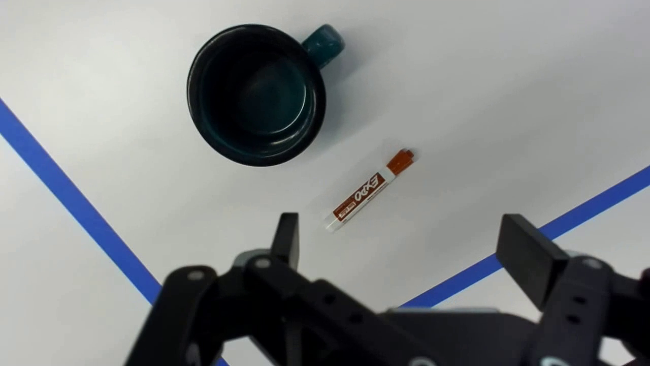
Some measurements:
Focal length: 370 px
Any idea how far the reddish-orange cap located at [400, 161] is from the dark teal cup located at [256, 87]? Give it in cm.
~16.7 cm
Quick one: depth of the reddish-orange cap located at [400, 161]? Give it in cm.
Roughly 39.9 cm from the viewpoint.
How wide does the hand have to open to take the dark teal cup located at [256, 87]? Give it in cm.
I'd say 10.4 cm.
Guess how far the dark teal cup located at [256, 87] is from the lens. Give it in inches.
The depth is 14.1 in.
